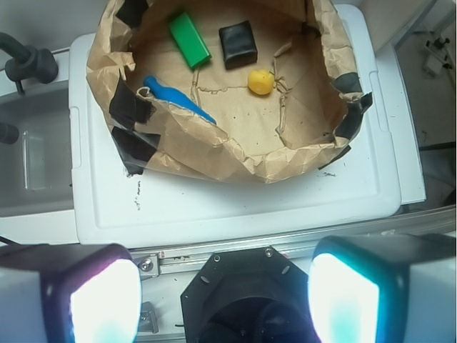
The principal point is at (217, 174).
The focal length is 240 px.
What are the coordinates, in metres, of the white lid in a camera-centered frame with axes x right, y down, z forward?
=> (-0.002, 0.040, 0.288)
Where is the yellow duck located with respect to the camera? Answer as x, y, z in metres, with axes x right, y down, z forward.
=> (0.052, -0.110, 0.275)
